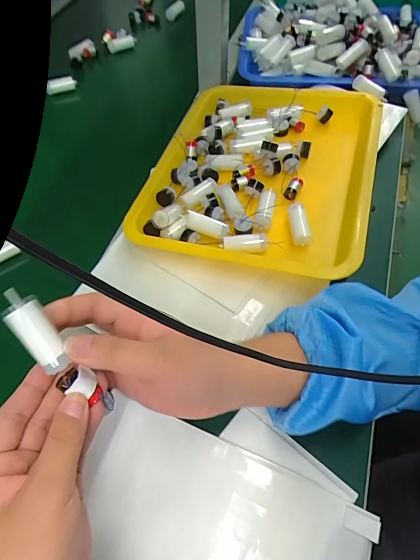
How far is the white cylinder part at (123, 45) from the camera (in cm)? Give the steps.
Edge pixels: (107, 48), (135, 40)
Real size ≈ 5.7 cm
Size in pixels = √((135 − 107)² + (48 − 40)²) = 29 px
Focal length ≈ 370 px
Depth = focal length × real size / size in pixels = 370 × 5.7 / 29 = 72.7 cm
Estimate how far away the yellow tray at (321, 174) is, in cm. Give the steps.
Edge pixels: (124, 216), (369, 215)
Real size ≈ 30.9 cm
Size in pixels = √((369 − 124)² + (216 − 215)²) = 245 px
Depth = focal length × real size / size in pixels = 370 × 30.9 / 245 = 46.7 cm
